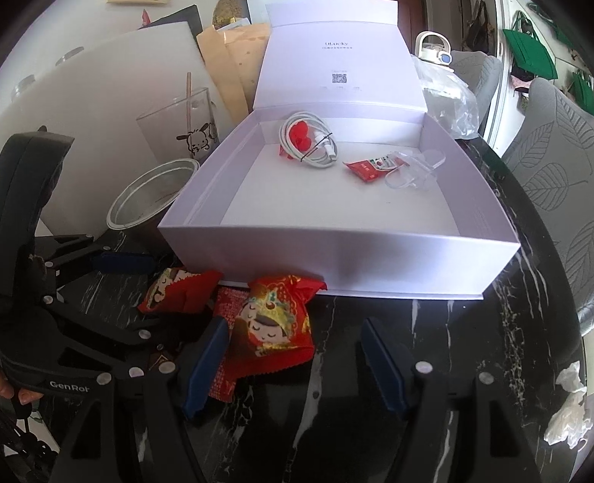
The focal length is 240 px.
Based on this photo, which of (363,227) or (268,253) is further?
(363,227)

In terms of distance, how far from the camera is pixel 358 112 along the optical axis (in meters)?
0.252

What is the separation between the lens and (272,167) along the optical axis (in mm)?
259

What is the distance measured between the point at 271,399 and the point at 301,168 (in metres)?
0.220

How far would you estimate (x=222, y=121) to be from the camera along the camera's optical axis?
1.071 feet

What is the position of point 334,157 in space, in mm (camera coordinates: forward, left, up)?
(238, -40, 91)

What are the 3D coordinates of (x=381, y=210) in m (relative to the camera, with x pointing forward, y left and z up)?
(0.193, -0.073, 0.027)

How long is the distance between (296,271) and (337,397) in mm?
77

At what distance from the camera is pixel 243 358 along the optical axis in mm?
101

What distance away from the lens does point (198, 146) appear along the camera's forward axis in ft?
0.710

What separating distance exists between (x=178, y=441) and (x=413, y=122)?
339 mm

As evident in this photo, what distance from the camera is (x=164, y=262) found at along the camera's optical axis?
0.613ft

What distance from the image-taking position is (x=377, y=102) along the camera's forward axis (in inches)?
9.38

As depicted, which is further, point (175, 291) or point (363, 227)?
point (363, 227)

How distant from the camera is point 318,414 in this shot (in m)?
0.101

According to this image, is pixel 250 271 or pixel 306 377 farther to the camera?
pixel 250 271

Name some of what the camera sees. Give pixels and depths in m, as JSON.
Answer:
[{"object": "cartoon-dog cup", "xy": [181, 123], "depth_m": 0.189}]

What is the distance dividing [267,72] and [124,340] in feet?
1.144
